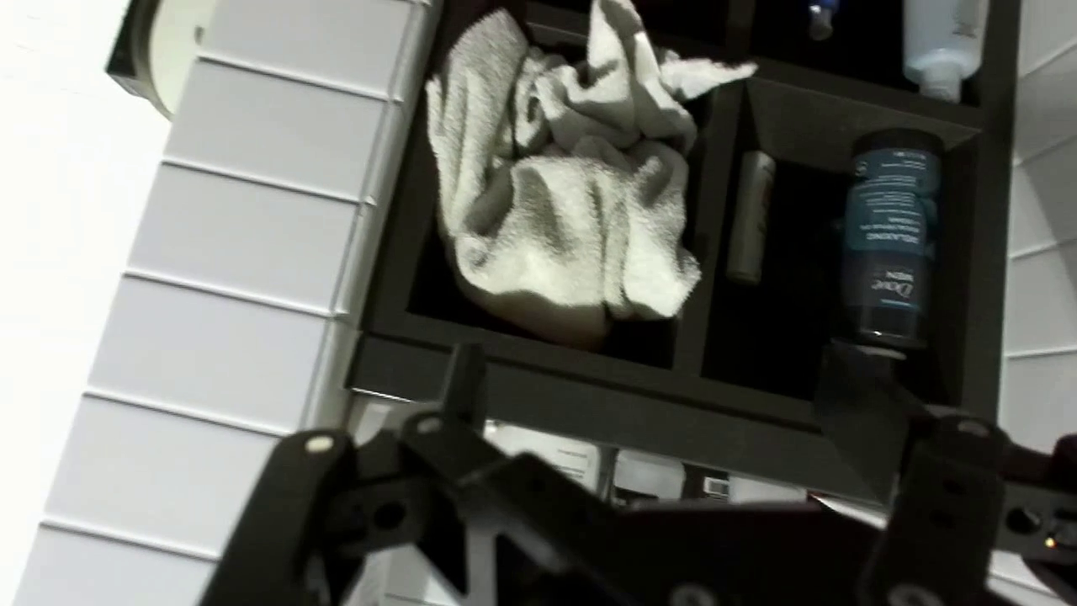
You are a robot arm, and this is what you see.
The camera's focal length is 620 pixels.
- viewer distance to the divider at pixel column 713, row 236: 45cm.
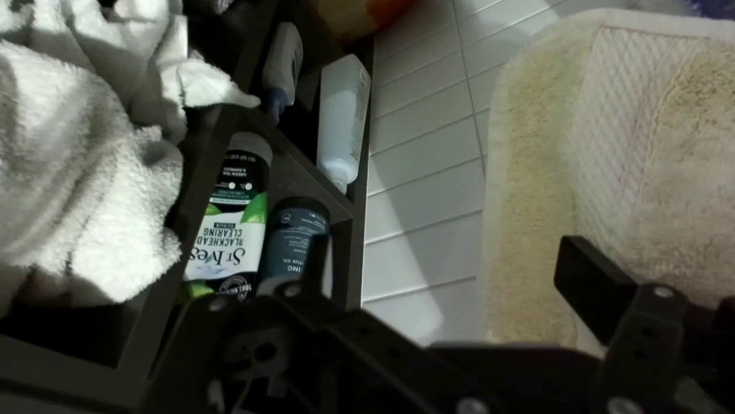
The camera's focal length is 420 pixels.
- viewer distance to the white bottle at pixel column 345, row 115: 54cm.
